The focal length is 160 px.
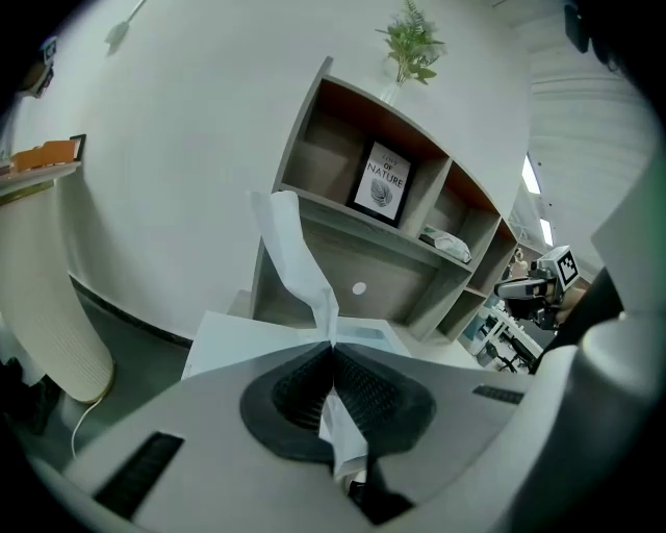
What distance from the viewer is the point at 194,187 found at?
0.313 meters

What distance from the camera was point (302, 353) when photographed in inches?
3.71

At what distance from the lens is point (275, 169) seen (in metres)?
0.345

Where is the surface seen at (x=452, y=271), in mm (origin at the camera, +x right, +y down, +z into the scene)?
(447, 17, 501)

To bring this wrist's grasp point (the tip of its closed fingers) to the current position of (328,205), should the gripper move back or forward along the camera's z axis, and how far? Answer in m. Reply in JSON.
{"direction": "forward", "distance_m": 0.162}

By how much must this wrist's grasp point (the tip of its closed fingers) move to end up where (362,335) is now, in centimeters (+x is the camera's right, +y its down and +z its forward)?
(8.8, 16.3, 35.3)

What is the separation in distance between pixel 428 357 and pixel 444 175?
1.960ft

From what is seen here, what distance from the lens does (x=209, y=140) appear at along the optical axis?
10.61 inches

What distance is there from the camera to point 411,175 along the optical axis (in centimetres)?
37.1

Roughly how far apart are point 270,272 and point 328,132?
409 mm

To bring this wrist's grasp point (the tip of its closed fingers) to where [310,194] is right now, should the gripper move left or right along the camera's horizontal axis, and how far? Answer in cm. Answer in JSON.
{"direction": "left", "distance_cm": 4.5}

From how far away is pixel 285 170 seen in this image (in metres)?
0.252

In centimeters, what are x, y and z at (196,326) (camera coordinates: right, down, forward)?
(-54.9, 24.2, 49.6)

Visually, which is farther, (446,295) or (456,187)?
(446,295)

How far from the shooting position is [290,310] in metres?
0.496

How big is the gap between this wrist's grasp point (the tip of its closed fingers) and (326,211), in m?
0.340

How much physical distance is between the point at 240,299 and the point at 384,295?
49.4 centimetres

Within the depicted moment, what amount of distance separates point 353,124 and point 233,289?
23.00 inches

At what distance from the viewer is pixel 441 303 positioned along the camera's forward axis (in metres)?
0.513

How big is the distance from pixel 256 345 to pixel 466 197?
2.423ft

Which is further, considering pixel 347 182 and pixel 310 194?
pixel 347 182

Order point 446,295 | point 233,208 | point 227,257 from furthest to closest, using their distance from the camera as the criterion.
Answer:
1. point 446,295
2. point 227,257
3. point 233,208

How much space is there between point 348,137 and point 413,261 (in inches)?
17.41

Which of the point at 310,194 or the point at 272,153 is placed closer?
the point at 310,194

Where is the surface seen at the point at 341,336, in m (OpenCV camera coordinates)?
(0.030, 0.212, 0.451)

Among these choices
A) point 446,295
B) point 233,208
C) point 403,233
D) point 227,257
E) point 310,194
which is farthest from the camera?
point 446,295

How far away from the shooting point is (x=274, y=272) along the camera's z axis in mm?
456
